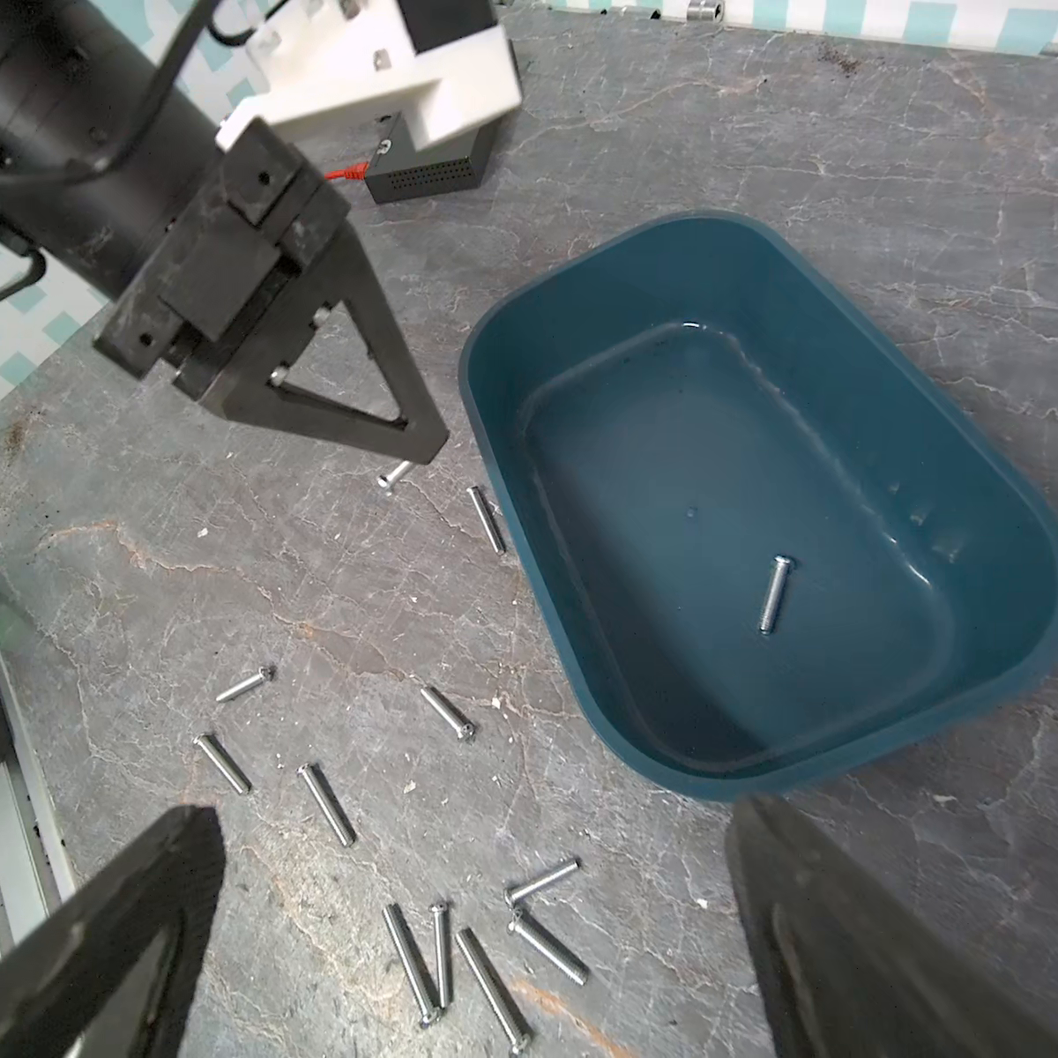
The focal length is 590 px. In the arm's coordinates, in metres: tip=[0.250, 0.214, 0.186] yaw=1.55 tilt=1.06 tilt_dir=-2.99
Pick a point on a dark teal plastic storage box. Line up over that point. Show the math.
Dark teal plastic storage box: at (707, 424)
Spot straight below the gripper: (608, 895)
Error right in the picture ≈ 0.078 m
Error up in the picture ≈ 0.203 m
Picture right, in the arm's axes = (cos(yaw), sin(yaw)) = (cos(1.55), sin(1.55)) = (0.021, 1.000)
Picture up, in the arm's axes = (-sin(yaw), cos(yaw)) = (-1.000, 0.021)
Move = error right * picture right + error up * picture up = 0.078 * (0.021, 1.000) + 0.203 * (-1.000, 0.021) = (-0.201, 0.082) m
Target = tip + move = (0.250, 0.214) + (-0.201, 0.082) = (0.049, 0.296) m
Distance to move = sqrt((-0.201)^2 + 0.082^2) = 0.217 m
Lined up before the move (within 0.02 m)? 0.217 >= 0.02, so no
